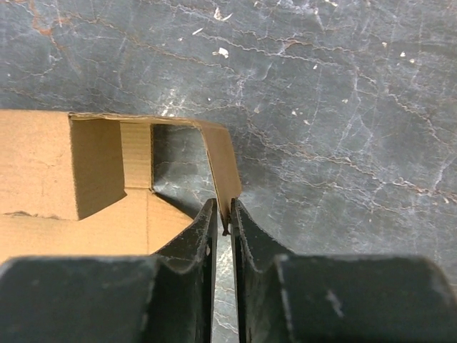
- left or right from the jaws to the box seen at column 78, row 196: left
